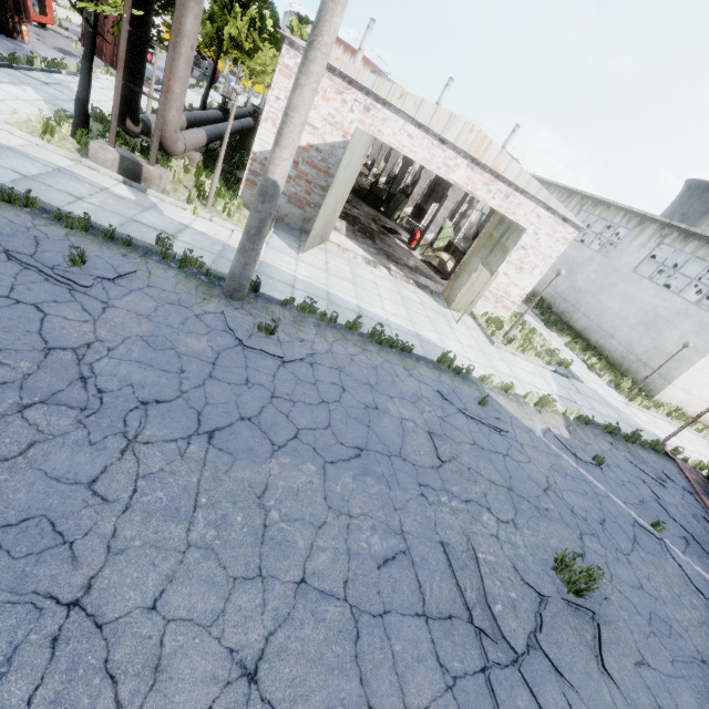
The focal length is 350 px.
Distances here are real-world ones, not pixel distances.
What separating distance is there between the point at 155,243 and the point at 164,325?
2.62 m

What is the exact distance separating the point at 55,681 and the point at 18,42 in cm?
2417

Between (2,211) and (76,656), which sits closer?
(76,656)

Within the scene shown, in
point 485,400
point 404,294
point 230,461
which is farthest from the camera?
point 404,294

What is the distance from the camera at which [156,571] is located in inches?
131

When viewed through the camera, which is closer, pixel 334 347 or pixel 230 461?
pixel 230 461

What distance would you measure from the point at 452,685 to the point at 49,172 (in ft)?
39.2

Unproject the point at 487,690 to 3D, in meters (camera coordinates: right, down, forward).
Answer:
(1.47, 3.69, 3.89)

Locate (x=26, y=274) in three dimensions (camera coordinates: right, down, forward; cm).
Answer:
(-503, -123, 543)

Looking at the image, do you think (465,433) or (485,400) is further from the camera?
(485,400)

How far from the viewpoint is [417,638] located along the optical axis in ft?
13.0

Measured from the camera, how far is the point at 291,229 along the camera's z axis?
43.1 feet

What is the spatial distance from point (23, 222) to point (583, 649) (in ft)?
36.7

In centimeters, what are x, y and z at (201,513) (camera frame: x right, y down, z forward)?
(-170, 176, 392)

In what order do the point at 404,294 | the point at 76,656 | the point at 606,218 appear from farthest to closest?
the point at 606,218 → the point at 404,294 → the point at 76,656

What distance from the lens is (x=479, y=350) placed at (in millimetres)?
12477

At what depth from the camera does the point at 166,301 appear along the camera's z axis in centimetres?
650

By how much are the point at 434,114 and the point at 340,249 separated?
17.7 ft

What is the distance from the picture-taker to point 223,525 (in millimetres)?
3934

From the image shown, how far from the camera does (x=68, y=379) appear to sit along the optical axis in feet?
14.5

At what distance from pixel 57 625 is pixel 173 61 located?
11.1 metres

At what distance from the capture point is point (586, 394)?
14336mm

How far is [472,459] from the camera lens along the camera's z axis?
716 centimetres
